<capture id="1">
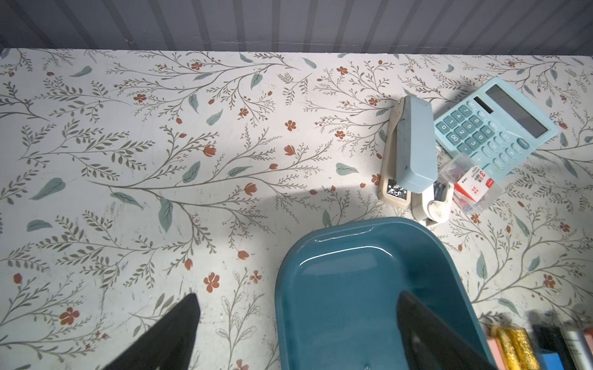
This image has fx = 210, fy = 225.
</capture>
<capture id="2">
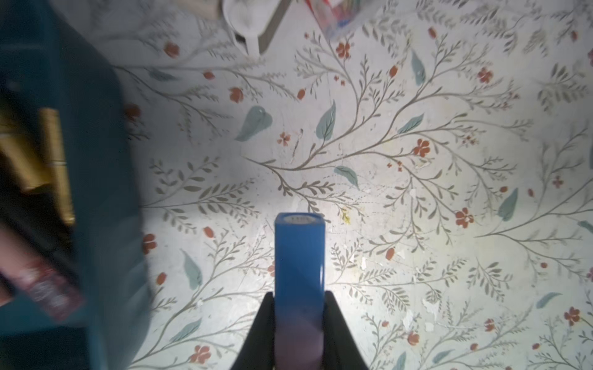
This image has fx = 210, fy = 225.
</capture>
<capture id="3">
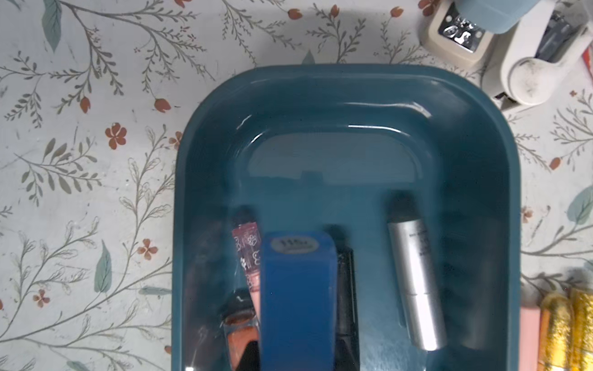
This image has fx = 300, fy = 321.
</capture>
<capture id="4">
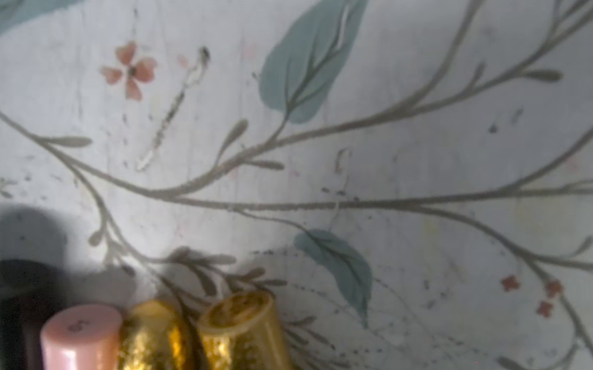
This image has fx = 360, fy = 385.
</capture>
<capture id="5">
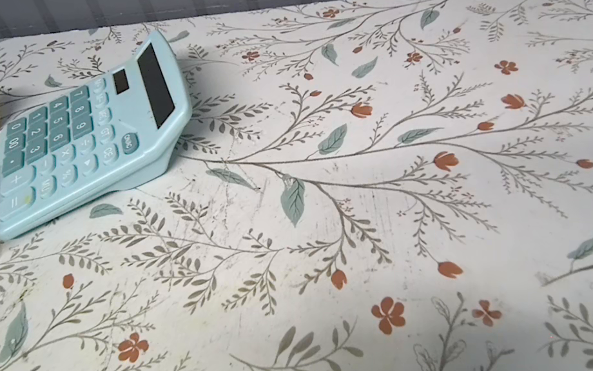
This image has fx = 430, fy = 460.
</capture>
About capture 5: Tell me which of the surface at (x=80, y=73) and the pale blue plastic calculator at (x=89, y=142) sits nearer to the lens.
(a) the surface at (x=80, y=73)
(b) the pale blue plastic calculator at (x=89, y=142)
b
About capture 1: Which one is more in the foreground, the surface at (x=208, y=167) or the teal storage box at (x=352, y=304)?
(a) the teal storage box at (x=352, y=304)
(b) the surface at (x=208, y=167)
a
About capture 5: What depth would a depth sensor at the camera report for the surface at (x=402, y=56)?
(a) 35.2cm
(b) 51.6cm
a
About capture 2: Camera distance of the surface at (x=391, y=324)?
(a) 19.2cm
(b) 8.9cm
a
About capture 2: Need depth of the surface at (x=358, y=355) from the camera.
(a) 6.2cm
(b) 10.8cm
a
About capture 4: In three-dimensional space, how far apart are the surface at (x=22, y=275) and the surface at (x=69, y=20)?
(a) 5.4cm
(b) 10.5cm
a
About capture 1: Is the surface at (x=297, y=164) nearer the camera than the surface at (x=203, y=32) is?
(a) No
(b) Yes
b
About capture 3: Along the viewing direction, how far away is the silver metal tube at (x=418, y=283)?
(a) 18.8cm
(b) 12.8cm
a
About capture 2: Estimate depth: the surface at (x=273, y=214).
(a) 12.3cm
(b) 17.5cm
b
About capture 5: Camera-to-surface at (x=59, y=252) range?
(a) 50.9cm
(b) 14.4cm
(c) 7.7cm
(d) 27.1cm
d
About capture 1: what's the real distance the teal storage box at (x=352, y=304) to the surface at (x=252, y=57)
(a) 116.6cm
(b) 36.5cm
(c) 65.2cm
b
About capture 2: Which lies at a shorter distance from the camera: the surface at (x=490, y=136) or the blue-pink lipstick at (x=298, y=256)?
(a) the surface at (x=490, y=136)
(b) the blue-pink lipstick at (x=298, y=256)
b
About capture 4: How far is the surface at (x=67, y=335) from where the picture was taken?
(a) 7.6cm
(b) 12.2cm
a
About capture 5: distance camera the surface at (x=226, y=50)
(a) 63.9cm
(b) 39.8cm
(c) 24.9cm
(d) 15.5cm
b
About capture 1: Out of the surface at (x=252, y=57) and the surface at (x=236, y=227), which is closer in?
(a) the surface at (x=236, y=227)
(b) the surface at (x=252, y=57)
a
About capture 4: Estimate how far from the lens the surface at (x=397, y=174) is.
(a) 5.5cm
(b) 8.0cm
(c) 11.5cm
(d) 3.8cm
b
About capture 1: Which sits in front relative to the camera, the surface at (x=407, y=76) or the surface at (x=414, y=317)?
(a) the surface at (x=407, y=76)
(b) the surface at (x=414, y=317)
b
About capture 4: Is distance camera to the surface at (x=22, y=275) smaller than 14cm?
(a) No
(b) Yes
b
